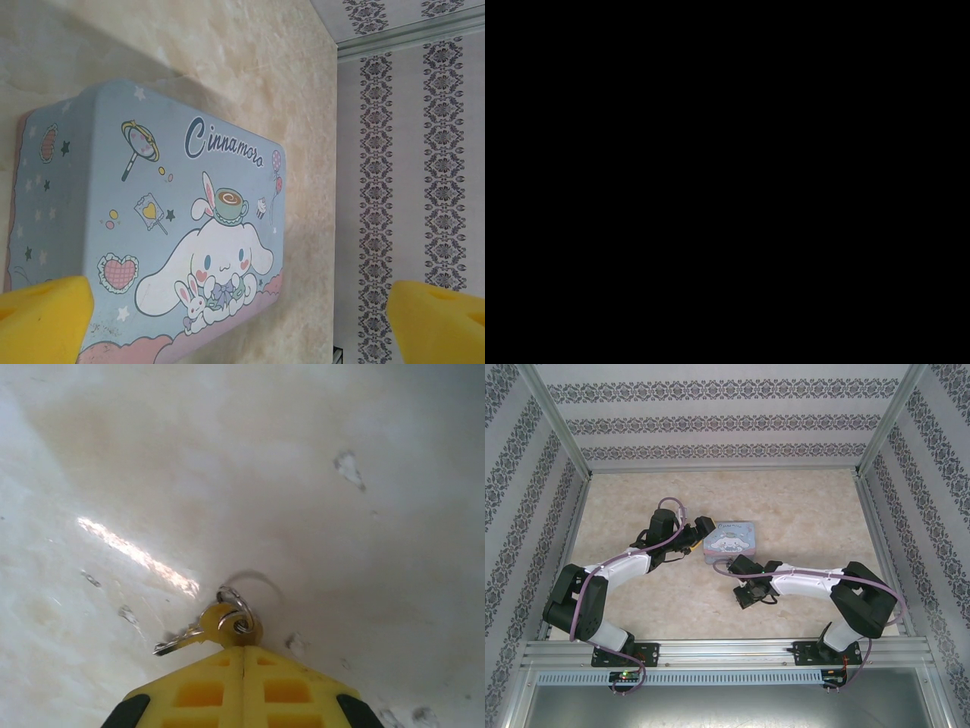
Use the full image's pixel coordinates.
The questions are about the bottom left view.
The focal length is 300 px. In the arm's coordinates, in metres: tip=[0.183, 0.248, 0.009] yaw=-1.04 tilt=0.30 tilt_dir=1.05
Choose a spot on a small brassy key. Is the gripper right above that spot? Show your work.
Small brassy key: at (205, 633)
Going straight down, the gripper lands at: (245, 658)
Error right in the picture ≈ -0.013 m
Error up in the picture ≈ 0.009 m
Picture right, in the arm's axes = (cos(yaw), sin(yaw)) = (cos(-1.04), sin(-1.04)) = (0.506, -0.862)
Picture up, in the arm's axes = (-sin(yaw), cos(yaw)) = (0.862, 0.506)
Move = error right × picture right + error up × picture up = -0.013 × (0.506, -0.862) + 0.009 × (0.862, 0.506) = (0.001, 0.016) m
New position = tip + move = (0.183, 0.248) + (0.001, 0.016) = (0.184, 0.264) m
Length of the move = √(0.001² + 0.016²) = 0.016 m
Lined up (within 0.02 m)? 0.016 < 0.02, so yes
